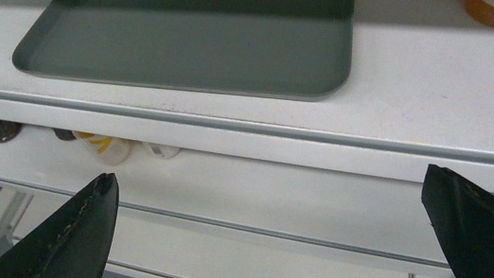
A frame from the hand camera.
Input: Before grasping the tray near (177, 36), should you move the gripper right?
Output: Nope.
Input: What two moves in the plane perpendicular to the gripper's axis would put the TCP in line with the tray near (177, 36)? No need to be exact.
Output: 7 cm left, 7 cm down.
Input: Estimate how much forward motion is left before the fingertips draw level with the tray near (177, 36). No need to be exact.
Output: 30 cm.
